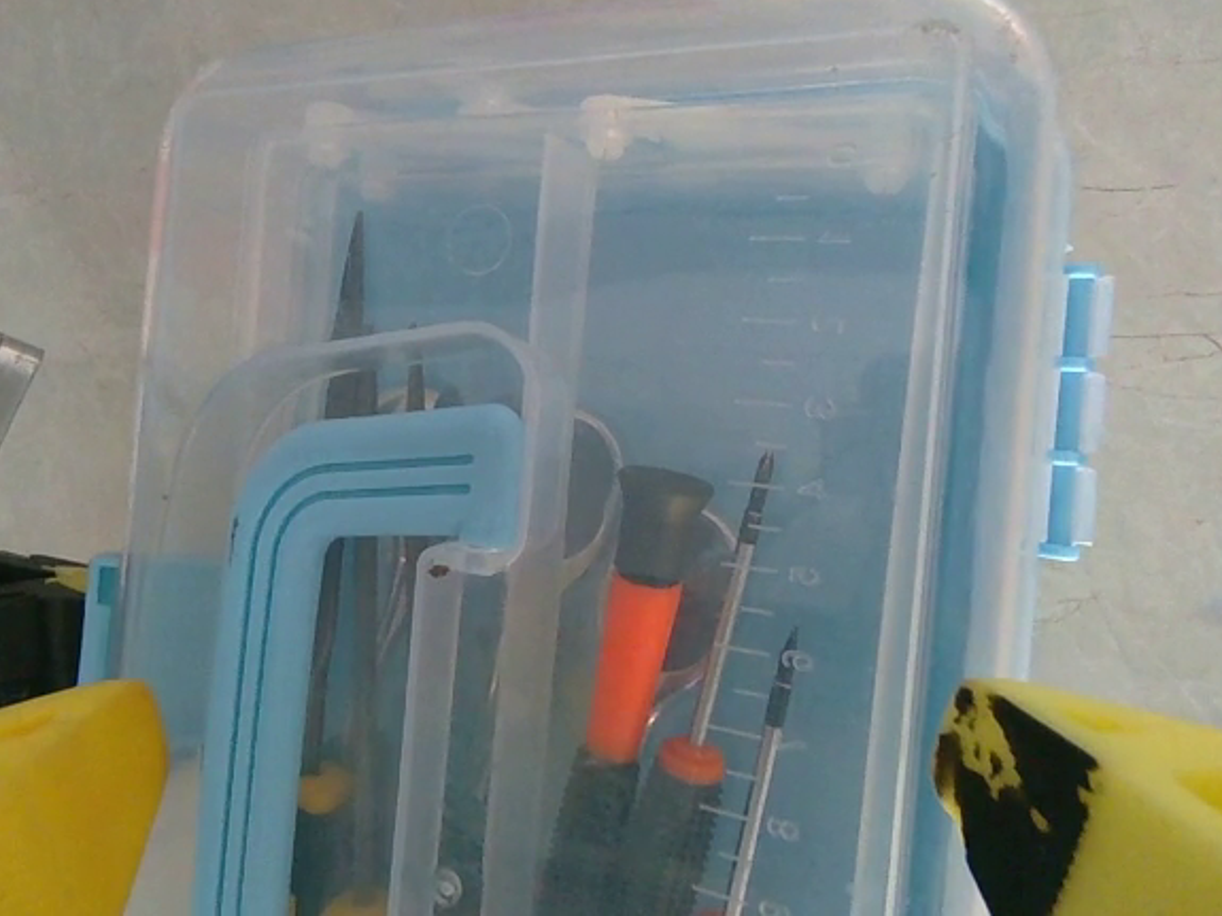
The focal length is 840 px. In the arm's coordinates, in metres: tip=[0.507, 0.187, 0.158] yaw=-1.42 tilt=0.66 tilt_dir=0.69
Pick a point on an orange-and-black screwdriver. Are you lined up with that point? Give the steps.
Orange-and-black screwdriver: pixel (602, 783)
Going straight down, the gripper lands at: (663, 648)
Error right in the picture ≈ -0.010 m
Error up in the picture ≈ -0.022 m
Picture right, in the arm's axes = (cos(yaw), sin(yaw)) = (cos(-1.42), sin(-1.42)) = (0.150, -0.989)
Picture up, in the arm's axes = (-sin(yaw), cos(yaw)) = (0.989, 0.150)
Move = error right × picture right + error up × picture up = -0.010 × (0.150, -0.989) + (-0.022) × (0.989, 0.150) = (-0.023, 0.007) m
Goal = tip + move = (0.507, 0.187) + (-0.023, 0.007) = (0.484, 0.194) m
Distance to move = √((-0.023)² + 0.007²) = 0.024 m
Lined up (within 0.02 m)? 0.024 ≥ 0.02, so no
